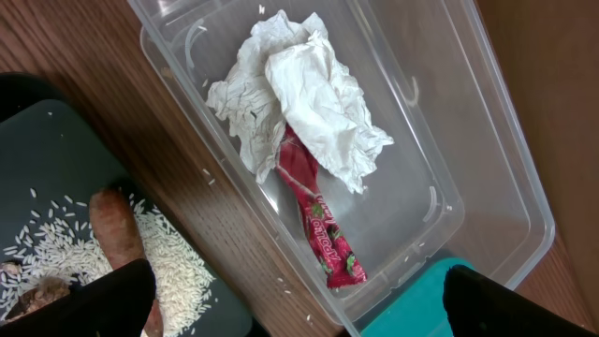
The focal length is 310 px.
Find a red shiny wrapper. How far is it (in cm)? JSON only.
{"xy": [298, 164], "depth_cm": 24.4}
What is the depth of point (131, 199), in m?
0.229
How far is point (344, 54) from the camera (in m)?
0.279
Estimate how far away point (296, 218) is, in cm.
27.3
